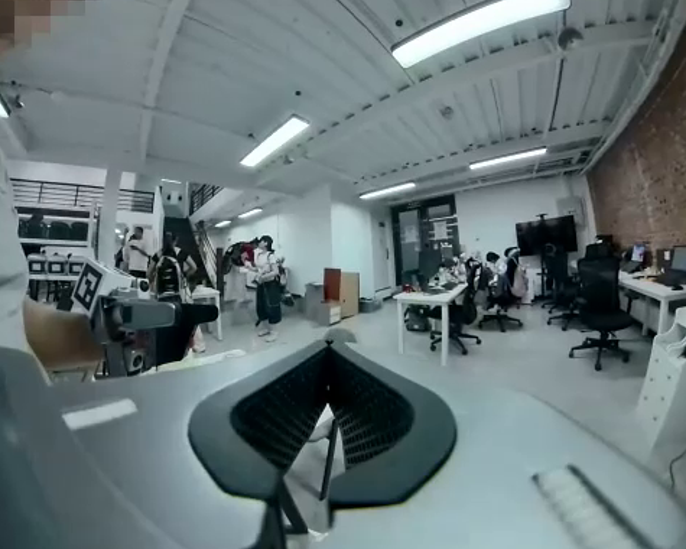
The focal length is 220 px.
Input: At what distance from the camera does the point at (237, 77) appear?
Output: Roughly 1.374 meters
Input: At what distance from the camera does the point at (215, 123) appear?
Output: Roughly 2.032 meters
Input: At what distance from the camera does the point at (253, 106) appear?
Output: Roughly 1.838 meters
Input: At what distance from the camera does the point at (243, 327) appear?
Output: Roughly 3.863 meters
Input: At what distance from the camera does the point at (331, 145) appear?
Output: Roughly 2.501 meters
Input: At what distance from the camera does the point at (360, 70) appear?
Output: Roughly 1.469 meters
